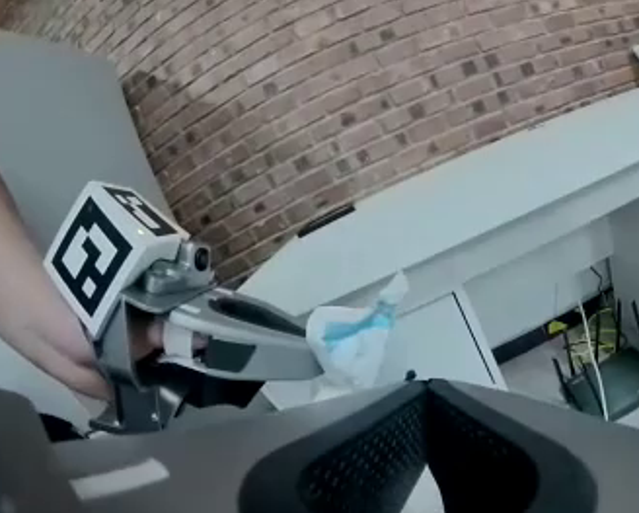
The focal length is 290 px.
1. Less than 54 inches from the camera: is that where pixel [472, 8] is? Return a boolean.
true
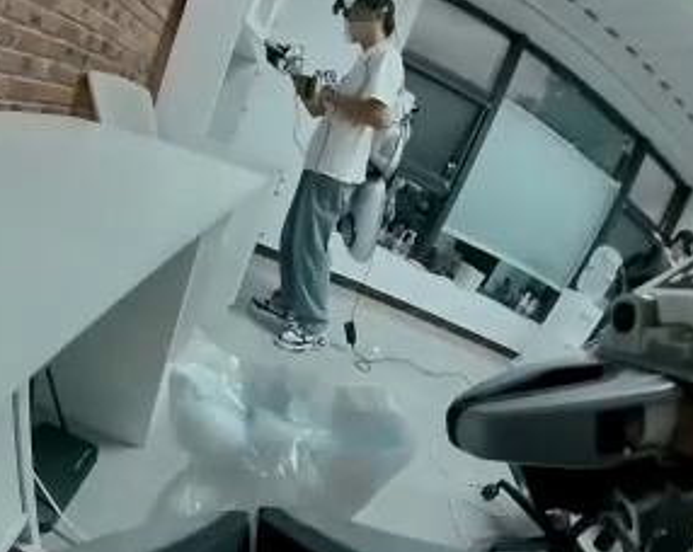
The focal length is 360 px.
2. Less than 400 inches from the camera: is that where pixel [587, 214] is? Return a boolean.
true
